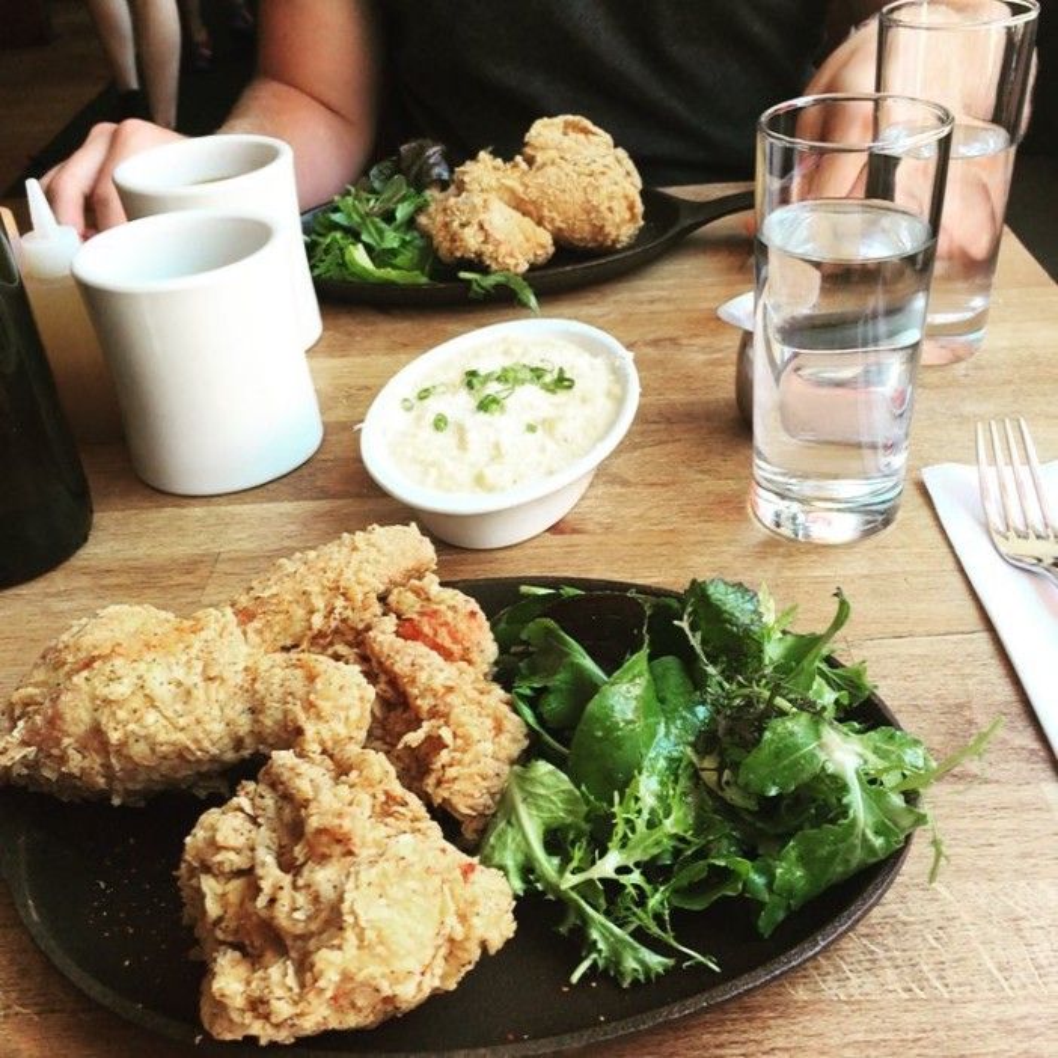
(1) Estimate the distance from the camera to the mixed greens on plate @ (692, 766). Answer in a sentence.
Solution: Measured from the camera, the mixed greens on plate @ (692, 766) is 21.2 inches away.
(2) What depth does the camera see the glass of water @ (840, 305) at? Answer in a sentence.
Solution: The camera is separated from the glass of water @ (840, 305) by 25.2 inches.
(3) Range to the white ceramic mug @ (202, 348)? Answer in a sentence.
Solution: The estimated depth of the white ceramic mug @ (202, 348) from the camera is 27.0 inches.
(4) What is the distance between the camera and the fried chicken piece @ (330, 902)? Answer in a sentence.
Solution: The estimated depth of the fried chicken piece @ (330, 902) from the camera is 19.3 inches.
